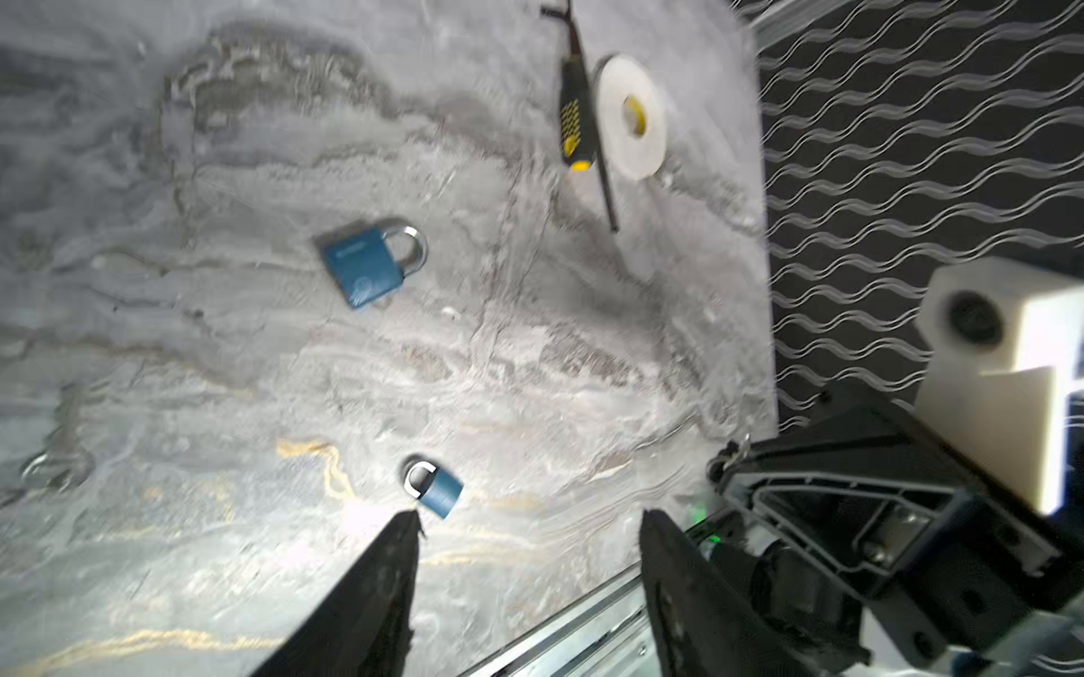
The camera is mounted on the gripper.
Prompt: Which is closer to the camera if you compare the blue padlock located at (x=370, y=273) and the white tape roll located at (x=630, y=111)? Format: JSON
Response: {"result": "blue padlock"}

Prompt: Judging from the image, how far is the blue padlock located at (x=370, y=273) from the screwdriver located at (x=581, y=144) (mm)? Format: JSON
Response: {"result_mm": 215}

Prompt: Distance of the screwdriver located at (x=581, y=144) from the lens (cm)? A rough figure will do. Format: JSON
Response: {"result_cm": 34}

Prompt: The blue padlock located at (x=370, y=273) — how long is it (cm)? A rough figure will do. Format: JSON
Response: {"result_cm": 6}

